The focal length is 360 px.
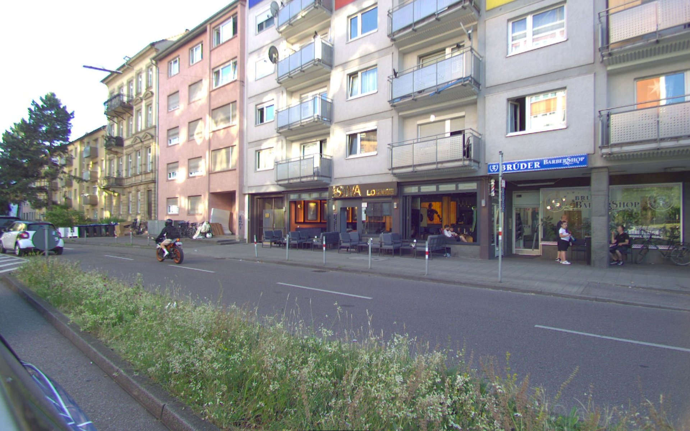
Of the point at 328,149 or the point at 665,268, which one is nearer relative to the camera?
the point at 665,268

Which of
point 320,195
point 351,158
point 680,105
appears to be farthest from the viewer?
point 320,195

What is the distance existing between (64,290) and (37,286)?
0.57 meters

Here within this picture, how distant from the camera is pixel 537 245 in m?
16.0

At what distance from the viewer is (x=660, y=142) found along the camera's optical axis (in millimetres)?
9591

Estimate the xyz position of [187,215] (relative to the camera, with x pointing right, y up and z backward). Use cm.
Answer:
(-1205, -10, -2835)

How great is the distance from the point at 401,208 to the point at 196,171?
18447mm

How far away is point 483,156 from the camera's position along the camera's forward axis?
1334cm

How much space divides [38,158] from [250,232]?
104 feet

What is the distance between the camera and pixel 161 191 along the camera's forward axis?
31328 mm

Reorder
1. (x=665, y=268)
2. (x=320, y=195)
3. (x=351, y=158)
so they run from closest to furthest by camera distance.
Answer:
(x=665, y=268) → (x=351, y=158) → (x=320, y=195)

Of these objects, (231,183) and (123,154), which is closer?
(231,183)

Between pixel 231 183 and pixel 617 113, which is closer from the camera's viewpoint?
pixel 617 113

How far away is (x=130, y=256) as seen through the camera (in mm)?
16983

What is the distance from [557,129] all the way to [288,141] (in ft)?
44.8

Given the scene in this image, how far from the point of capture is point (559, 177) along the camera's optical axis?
46.2 feet

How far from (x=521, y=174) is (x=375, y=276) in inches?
265

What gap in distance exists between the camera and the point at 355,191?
55.2 ft

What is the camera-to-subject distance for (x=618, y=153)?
10439 millimetres

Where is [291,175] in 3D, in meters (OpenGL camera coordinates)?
(-2.53, 1.99, -18.95)

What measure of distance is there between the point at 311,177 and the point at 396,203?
15.1 feet

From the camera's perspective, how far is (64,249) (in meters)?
16.1

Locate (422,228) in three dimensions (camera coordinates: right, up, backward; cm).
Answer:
(373, -65, -1627)
